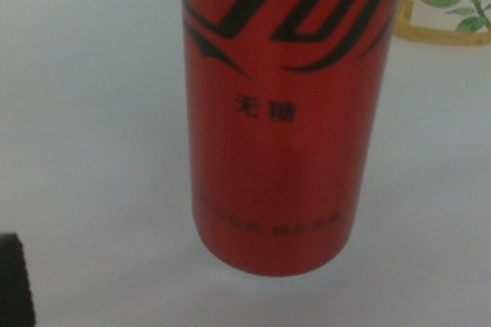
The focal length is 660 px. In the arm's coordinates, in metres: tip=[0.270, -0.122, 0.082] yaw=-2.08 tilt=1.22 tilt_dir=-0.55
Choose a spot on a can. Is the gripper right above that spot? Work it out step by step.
Can: pixel (288, 64)
Where the gripper would land: below the picture
Gap right in the picture ≈ 0.003 m
Gap up in the picture ≈ 0.057 m
Picture right, in the arm's axes = (cos(yaw), sin(yaw)) = (cos(-2.08), sin(-2.08)) = (-0.487, -0.873)
Picture up, in the arm's axes = (-sin(yaw), cos(yaw)) = (0.873, -0.487)
Move = gap right · picture right + gap up · picture up = 0.003 · (-0.487, -0.873) + 0.057 · (0.873, -0.487) = (0.048, -0.030) m
New position = tip + move = (0.270, -0.122) + (0.048, -0.030) = (0.318, -0.152) m
Length of the move = √(0.048² + (-0.030)²) = 0.057 m
Lined up (within 0.02 m)? 0.057 ≥ 0.02, so no
